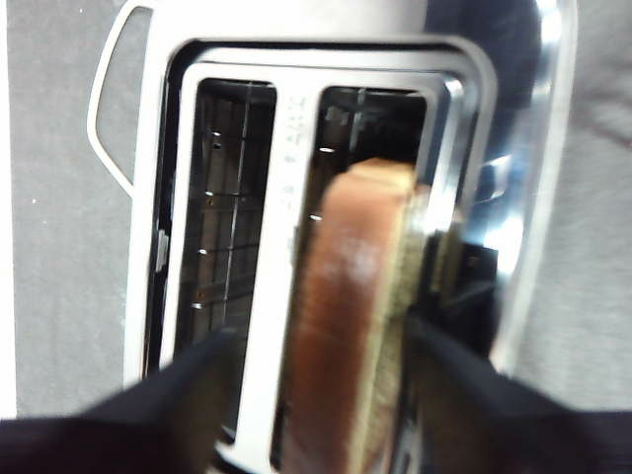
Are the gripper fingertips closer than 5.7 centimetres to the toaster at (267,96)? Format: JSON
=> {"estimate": false}
